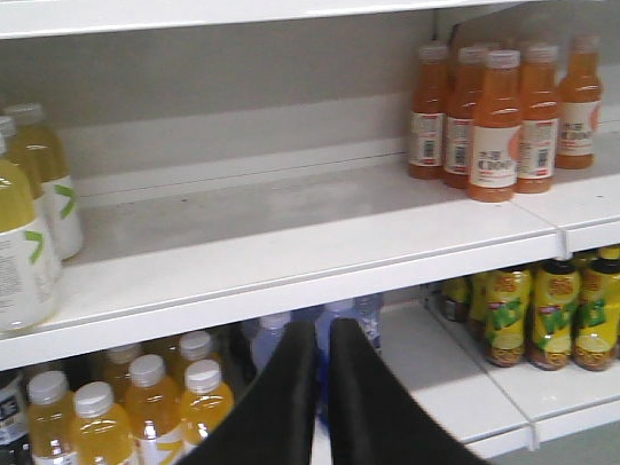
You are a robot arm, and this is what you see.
Could you estimate how far point (115, 148) is from the camera?
[a] 136.2 cm [b] 227.4 cm [c] 81.5 cm [d] 48.8 cm
c
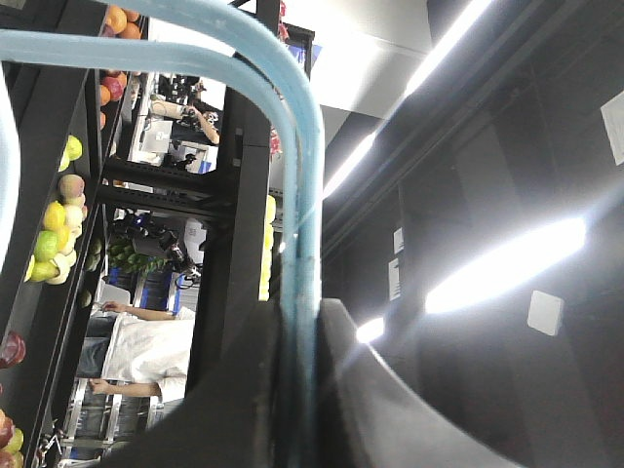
Could you estimate how far point (45, 384) is from the camera?
[a] 142.5 cm [b] 226.6 cm
a
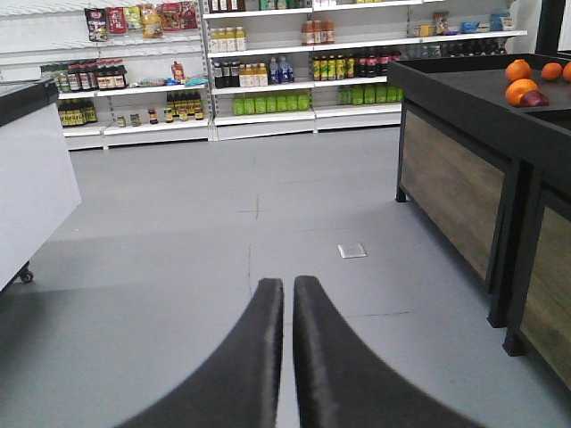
Could you estimate how far point (429, 234) is from the camera?
[a] 209.7 cm [b] 109.5 cm [c] 401.4 cm [d] 768.5 cm
a
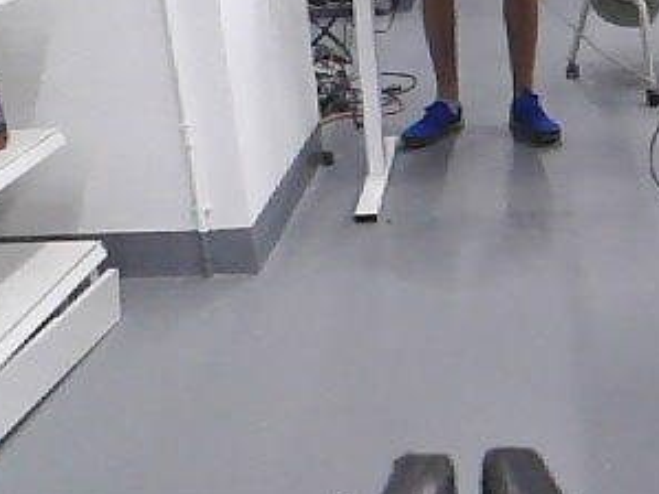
Could you estimate how far point (91, 415) is from the camera?
[a] 126.0 cm [b] 342.8 cm [c] 76.3 cm [d] 207.8 cm
d
